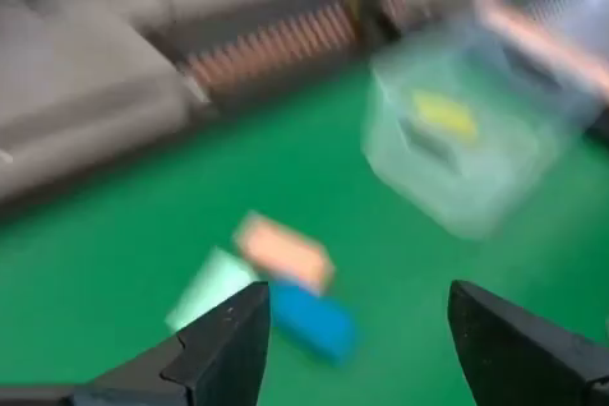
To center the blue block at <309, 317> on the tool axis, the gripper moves 2 cm left and 9 cm down.
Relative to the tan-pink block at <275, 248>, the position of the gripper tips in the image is lower.
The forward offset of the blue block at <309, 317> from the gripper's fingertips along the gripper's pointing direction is 14 cm.
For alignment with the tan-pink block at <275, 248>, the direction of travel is left.
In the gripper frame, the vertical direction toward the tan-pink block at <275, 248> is down.
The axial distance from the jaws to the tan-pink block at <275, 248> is 18 cm.
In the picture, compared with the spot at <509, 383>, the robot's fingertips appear higher.
